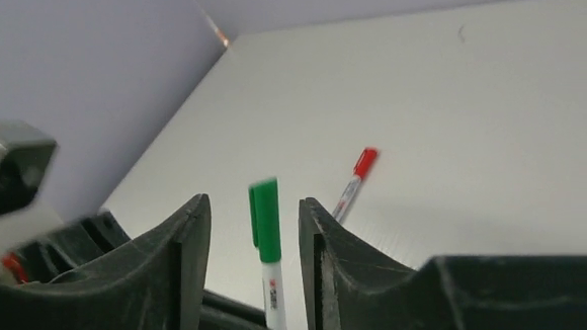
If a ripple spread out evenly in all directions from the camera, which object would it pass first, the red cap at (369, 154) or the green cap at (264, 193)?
the green cap
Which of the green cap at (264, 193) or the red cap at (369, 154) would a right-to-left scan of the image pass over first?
the red cap
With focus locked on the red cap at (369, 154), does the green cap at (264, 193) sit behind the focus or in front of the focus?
in front of the focus
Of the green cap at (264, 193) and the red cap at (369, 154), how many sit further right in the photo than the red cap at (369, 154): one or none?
none
